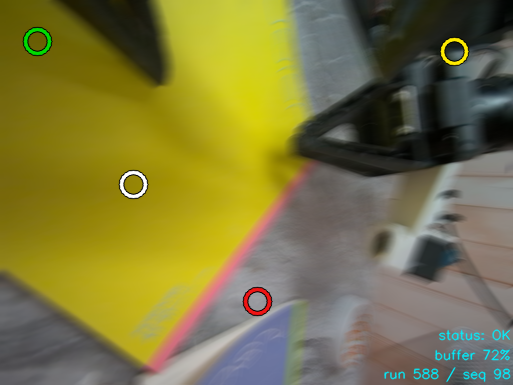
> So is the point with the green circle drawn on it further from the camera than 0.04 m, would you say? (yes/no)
yes
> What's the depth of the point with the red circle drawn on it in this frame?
0.181 m
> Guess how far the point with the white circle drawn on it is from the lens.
0.110 m
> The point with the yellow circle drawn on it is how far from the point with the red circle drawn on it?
0.209 m
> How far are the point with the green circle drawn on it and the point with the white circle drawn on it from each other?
0.058 m
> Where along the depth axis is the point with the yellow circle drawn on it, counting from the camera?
0.120 m
